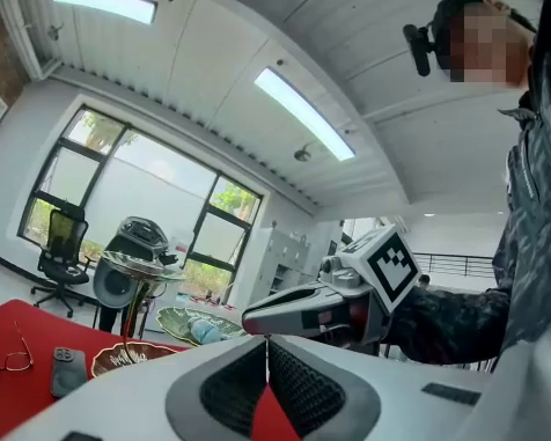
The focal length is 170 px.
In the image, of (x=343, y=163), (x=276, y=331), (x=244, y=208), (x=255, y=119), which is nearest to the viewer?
(x=276, y=331)

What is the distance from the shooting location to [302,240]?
318.6 cm

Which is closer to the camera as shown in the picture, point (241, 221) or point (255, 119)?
point (255, 119)

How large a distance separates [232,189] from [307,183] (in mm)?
1397

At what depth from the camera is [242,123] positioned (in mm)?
2300

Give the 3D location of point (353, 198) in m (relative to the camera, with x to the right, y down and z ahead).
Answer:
(1.482, -0.442, 3.218)

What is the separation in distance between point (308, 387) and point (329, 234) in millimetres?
4398

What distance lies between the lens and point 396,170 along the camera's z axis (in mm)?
1977

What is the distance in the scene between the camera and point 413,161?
6.253 ft

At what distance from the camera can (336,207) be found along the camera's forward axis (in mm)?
3518

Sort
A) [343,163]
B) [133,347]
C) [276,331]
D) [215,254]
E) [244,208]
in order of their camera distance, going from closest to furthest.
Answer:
[276,331] < [133,347] < [343,163] < [215,254] < [244,208]

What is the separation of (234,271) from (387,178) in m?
2.97

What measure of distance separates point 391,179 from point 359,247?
2437 mm

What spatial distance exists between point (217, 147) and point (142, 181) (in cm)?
127.4

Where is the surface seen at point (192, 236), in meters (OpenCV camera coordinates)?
(-1.102, 0.197, 2.180)

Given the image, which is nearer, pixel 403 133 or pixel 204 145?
pixel 403 133

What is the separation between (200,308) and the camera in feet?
7.18

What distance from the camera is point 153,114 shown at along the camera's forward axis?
2.08 meters

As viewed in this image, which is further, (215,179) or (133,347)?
(215,179)

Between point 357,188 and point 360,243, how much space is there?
306.0cm

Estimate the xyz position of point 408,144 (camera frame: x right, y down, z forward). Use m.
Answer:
(1.529, -0.931, 1.737)

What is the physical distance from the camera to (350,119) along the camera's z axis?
5.861ft

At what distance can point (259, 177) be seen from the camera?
3101mm
